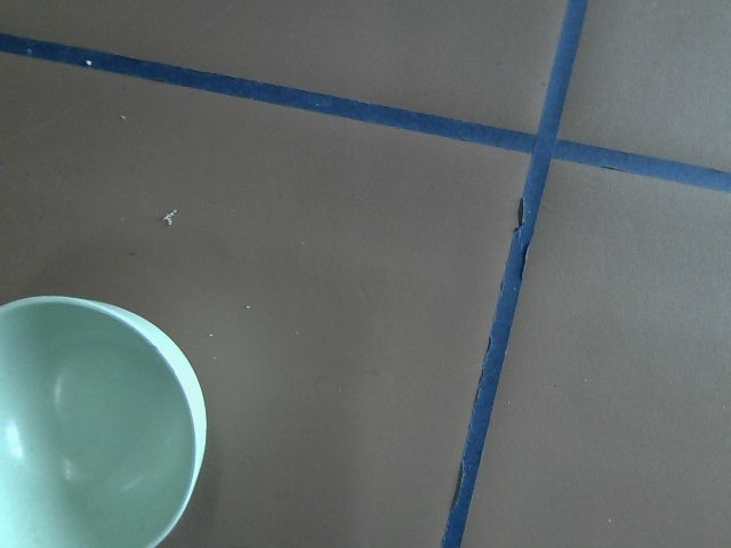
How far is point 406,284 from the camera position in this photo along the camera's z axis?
0.942 feet

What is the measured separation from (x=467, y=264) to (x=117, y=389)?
204 mm

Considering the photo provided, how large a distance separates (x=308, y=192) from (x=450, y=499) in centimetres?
18.7

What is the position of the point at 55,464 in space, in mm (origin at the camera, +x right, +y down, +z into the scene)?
(-171, 105, 289)

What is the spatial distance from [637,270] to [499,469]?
13.1cm

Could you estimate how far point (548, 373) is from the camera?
0.285m

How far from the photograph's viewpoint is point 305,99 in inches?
11.15

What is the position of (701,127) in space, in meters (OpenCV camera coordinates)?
(0.172, -0.075, 0.271)

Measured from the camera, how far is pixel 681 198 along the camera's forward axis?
274mm

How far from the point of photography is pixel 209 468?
30.3 centimetres

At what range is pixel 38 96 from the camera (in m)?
0.293

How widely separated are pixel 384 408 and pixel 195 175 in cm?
16.5

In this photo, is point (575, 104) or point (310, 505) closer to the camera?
point (575, 104)

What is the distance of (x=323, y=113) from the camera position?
0.929ft

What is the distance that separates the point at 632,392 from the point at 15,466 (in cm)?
33.0

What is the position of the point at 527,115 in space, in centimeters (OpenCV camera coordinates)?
(8.4, -8.2, 27.6)

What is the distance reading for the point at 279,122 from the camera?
11.22 inches

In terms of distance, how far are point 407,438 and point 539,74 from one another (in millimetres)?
207

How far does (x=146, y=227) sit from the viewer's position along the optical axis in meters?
0.295

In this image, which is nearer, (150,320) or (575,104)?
(575,104)

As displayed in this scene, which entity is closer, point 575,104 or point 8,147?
point 575,104
